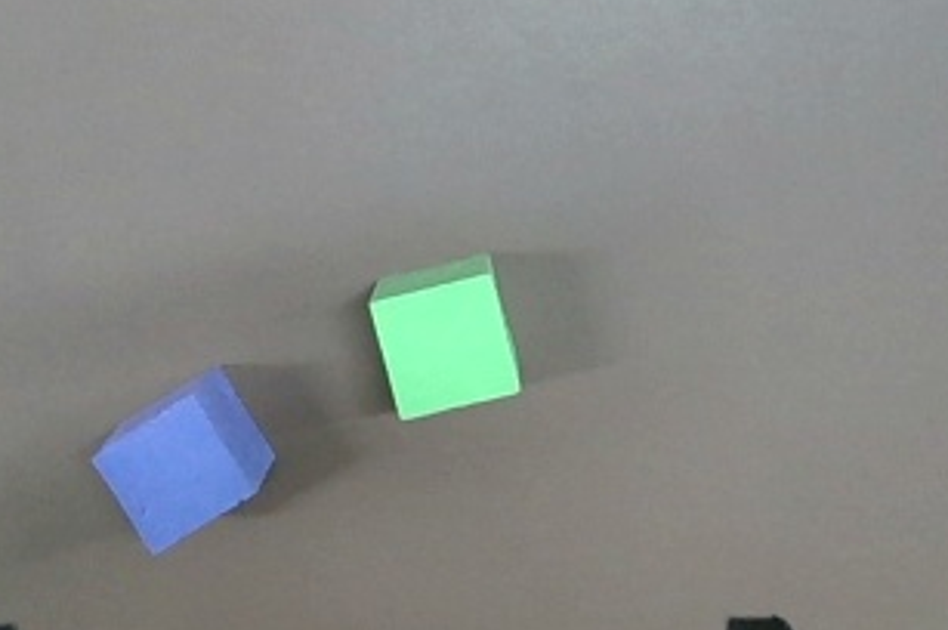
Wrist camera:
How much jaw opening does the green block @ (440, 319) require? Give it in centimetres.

6.0 centimetres, roughly.

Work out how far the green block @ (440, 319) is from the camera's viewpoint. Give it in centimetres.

I'd estimate 56.9 centimetres.

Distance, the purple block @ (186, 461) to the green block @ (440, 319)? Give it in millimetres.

I get 142 millimetres.

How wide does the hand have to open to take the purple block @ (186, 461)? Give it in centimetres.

7.3 centimetres wide.

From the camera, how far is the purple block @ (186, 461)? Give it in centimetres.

It's 58.0 centimetres away.

